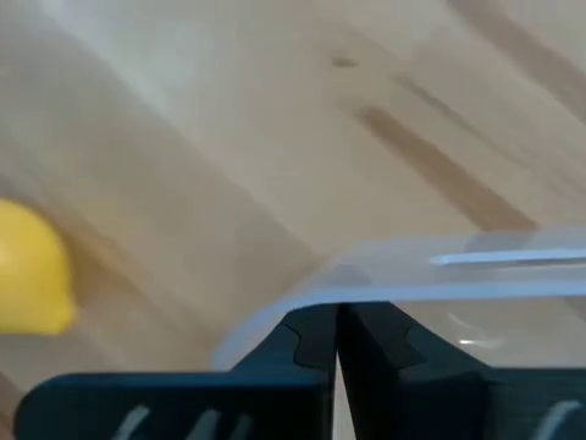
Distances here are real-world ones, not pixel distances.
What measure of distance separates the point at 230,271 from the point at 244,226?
18 millimetres

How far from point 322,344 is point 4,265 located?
0.113m

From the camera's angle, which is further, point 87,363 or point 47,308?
point 87,363

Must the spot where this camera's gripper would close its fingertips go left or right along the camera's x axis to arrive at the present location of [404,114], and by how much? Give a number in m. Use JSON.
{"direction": "right", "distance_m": 0.025}

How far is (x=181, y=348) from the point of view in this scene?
0.155 metres

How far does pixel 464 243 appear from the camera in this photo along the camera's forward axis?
13.4cm

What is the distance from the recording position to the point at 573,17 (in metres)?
0.119

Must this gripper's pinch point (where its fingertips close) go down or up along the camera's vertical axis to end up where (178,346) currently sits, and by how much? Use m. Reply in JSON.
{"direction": "down", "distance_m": 0.031}

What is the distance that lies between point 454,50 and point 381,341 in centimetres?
10.2

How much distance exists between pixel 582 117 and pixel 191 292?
146 millimetres

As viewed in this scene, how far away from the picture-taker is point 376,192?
5.36 inches

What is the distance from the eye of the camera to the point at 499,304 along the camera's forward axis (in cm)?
13.6

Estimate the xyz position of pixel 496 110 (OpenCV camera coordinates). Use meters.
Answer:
(0.066, -0.035, 0.126)

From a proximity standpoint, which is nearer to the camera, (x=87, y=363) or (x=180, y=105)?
(x=180, y=105)

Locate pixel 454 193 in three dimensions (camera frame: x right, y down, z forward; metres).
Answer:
(0.054, -0.009, 0.132)

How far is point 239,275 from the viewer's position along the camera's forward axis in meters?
0.147

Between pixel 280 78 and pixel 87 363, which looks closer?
pixel 280 78

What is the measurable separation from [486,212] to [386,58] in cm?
6.1

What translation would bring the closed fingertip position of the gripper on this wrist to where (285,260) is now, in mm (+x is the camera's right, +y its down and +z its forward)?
(-15, -4, 35)

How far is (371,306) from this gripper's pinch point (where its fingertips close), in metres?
0.026

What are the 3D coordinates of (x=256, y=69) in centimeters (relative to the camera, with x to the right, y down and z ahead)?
(-1.2, -5.2, 13.6)

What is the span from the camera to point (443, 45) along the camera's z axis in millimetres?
126

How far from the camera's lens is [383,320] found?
0.075m

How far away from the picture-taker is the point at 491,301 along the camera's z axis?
136 millimetres
